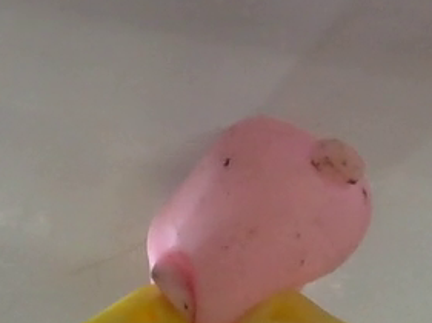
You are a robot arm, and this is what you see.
Prompt: the pink pig @ column 259, row 217, width
Report lengths in mm. Tell me briefly.
Response: It measures about 26 mm.

